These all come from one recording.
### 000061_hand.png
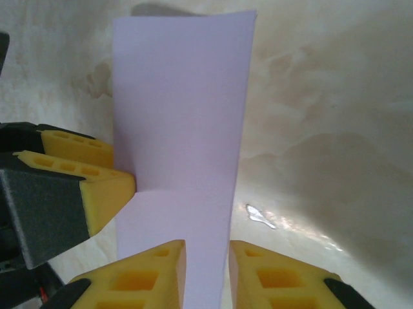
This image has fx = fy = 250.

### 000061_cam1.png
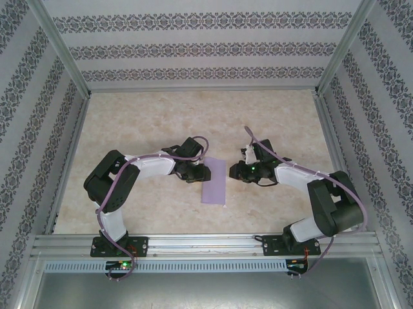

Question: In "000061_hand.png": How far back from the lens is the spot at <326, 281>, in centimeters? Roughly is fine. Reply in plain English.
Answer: The camera's distance to the spot at <326, 281> comes out to 6 centimeters.

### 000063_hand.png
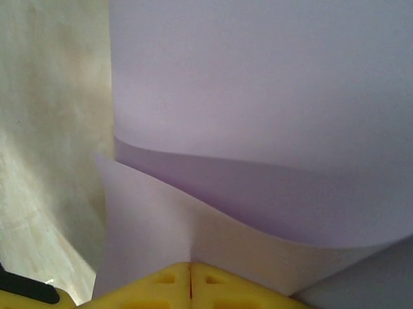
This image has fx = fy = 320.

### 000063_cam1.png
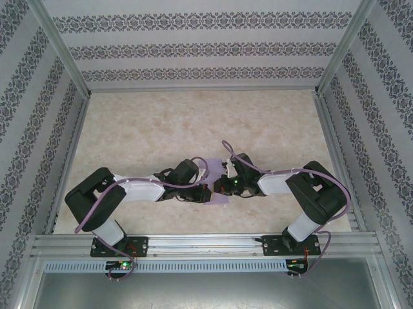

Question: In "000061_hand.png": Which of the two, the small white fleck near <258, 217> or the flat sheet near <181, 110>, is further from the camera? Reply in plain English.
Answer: Between the small white fleck near <258, 217> and the flat sheet near <181, 110>, the one lying at greater depth is the flat sheet.

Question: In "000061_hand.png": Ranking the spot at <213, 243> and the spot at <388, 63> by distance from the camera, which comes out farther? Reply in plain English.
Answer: Of the spot at <213, 243> and the spot at <388, 63>, the more remote from the camera is the spot at <213, 243>.

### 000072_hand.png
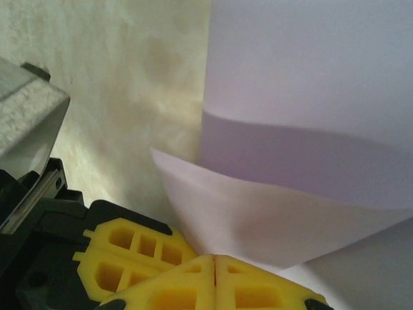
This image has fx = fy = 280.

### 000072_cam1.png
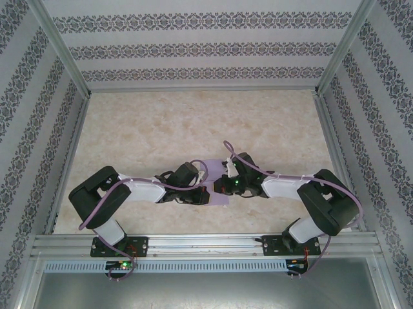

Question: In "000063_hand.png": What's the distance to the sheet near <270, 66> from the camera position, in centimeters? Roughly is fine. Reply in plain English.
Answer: From the lens, the sheet near <270, 66> is about 7 centimeters away.

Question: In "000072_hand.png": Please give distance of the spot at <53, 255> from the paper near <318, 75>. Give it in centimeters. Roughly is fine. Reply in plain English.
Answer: The segment joining the spot at <53, 255> and the paper near <318, 75> has a length of 11 centimeters.

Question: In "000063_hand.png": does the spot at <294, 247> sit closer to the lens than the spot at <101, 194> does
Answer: Yep.

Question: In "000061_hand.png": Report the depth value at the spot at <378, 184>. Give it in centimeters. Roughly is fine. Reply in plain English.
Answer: The spot at <378, 184> sits 9 centimeters from the camera.

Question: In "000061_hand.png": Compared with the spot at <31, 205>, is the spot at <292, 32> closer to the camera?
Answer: Yep.

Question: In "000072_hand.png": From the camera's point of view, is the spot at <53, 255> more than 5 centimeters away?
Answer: Yep.

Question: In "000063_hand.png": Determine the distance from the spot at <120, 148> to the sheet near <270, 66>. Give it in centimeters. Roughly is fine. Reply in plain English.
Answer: As the crow flies, the spot at <120, 148> to the sheet near <270, 66> is 7 centimeters.

